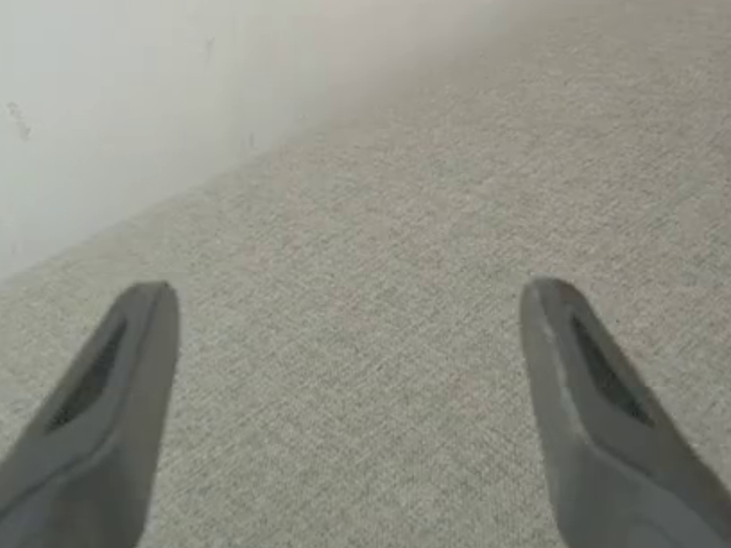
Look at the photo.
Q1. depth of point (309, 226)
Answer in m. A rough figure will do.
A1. 0.30 m

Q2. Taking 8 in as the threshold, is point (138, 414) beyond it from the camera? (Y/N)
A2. N

